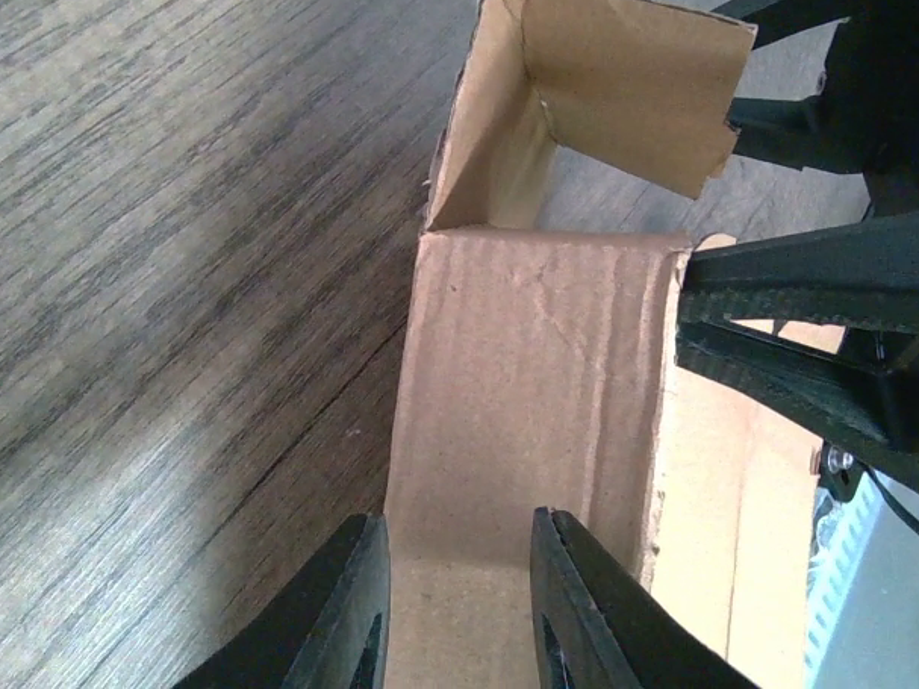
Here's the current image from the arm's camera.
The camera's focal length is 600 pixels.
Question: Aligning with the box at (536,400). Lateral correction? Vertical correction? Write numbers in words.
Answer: one centimetre right, then two centimetres up

